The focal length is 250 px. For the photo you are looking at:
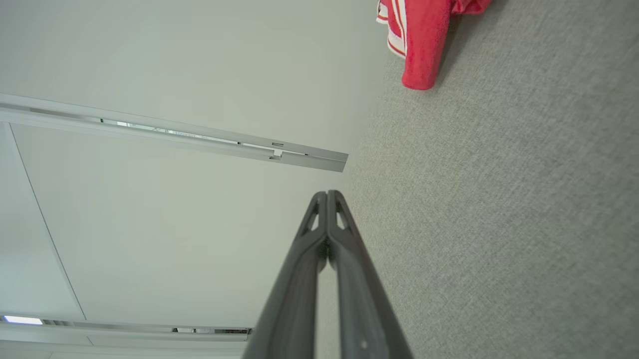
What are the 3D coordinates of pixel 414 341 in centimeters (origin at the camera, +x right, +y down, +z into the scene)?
(7.9, 13.3, 19.7)

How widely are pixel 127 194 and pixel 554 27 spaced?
93.5 centimetres

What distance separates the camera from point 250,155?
0.728 metres

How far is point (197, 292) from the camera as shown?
1023mm

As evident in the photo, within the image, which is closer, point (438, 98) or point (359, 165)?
point (438, 98)

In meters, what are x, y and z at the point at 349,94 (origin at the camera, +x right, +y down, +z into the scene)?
(0.092, -0.242, 0.714)

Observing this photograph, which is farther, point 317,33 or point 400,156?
point 317,33

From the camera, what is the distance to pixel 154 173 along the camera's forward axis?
2.328 ft

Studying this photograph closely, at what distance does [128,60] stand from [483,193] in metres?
0.741

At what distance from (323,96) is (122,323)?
4.297ft

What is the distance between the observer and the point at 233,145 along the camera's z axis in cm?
70.3

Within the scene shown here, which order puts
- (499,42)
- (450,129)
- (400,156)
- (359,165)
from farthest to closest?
(359,165) → (400,156) → (450,129) → (499,42)

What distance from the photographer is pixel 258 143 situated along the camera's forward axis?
0.721 metres

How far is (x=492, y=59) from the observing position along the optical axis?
17.0 centimetres

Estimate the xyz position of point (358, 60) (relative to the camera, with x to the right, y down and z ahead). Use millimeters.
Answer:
(111, -320, 665)

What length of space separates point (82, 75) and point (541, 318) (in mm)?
870

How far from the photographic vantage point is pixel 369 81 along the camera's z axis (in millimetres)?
695

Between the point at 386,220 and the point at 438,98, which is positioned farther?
the point at 386,220

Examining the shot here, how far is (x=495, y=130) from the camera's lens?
6.29 inches

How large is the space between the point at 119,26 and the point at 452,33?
26.45 inches

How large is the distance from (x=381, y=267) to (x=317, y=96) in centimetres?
54.0

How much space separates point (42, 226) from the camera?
0.737m

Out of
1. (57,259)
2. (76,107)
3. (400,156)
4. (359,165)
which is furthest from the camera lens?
(57,259)
